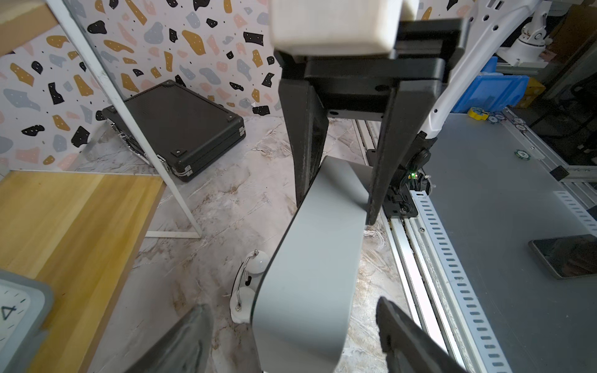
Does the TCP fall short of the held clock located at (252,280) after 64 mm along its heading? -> Yes.
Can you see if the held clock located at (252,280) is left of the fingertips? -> Yes.
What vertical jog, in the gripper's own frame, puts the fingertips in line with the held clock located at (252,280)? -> 132 mm down.
